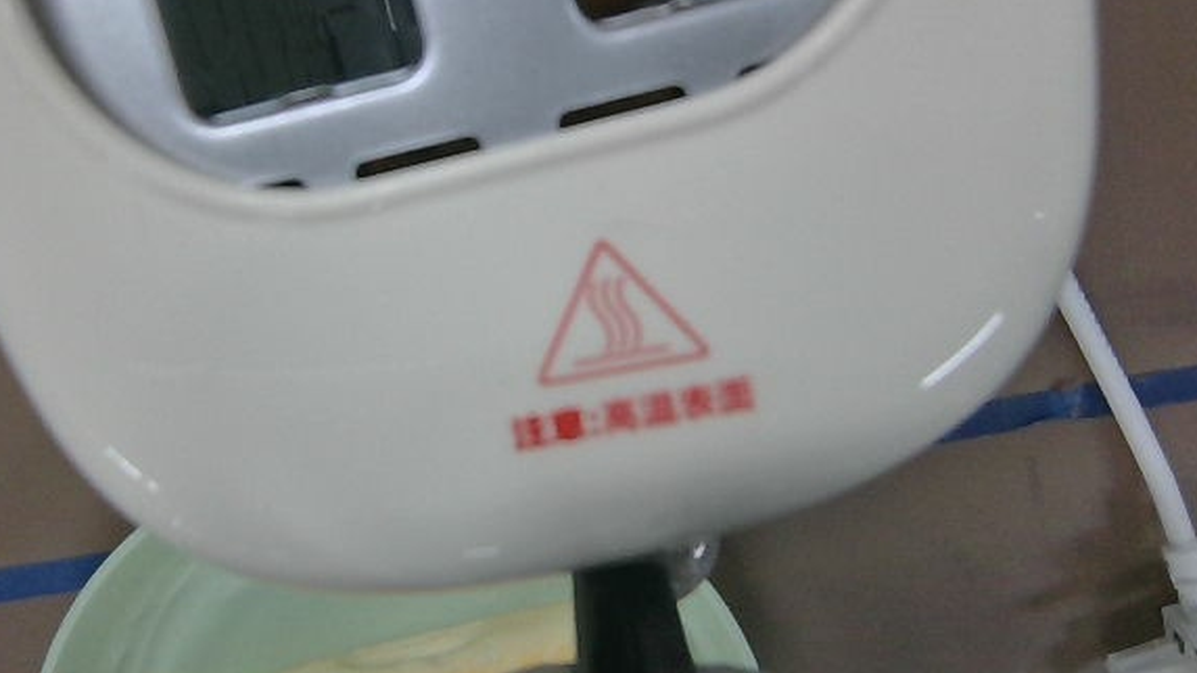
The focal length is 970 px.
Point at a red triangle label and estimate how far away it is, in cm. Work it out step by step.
Position in the image: (619, 327)
Endpoints: (565, 383), (658, 294)
Size in pixels = sqrt((658 - 565)^2 + (383 - 294)^2) = 129 px
Physical size ≈ 1.3 cm
Distance from the camera = focal length * physical size / size in pixels = 970 * 1.3 / 129 = 9.8 cm
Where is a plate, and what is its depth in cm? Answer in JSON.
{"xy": [163, 634], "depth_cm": 26.2}
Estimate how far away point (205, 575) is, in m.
0.260
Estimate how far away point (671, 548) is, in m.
0.109
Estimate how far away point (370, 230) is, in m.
0.099
